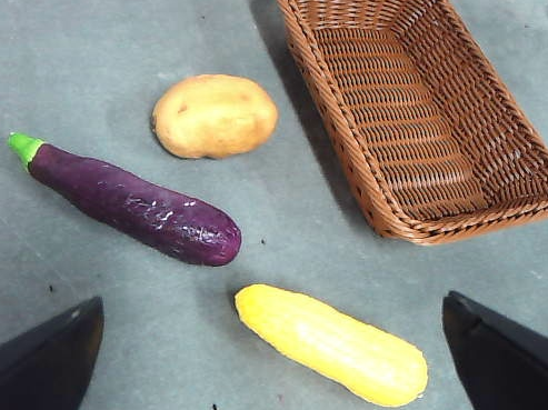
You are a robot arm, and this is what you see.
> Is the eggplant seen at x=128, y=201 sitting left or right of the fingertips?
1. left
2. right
1
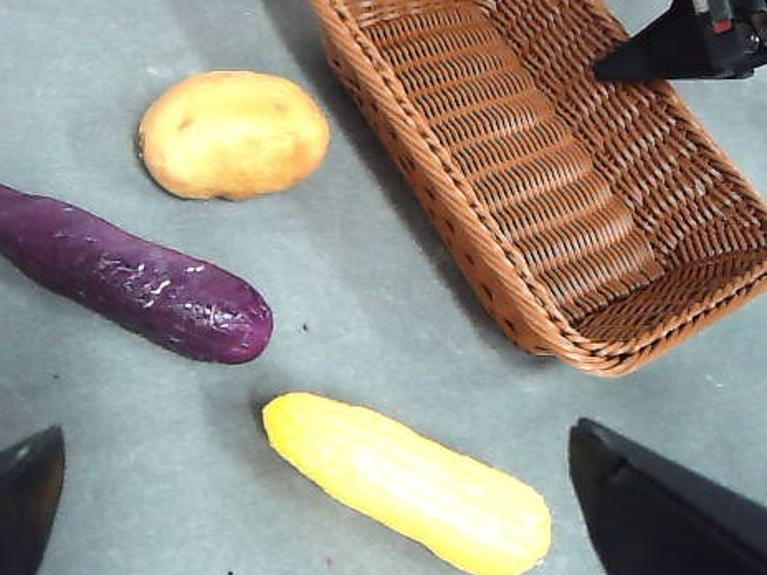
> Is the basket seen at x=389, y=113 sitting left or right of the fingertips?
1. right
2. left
1
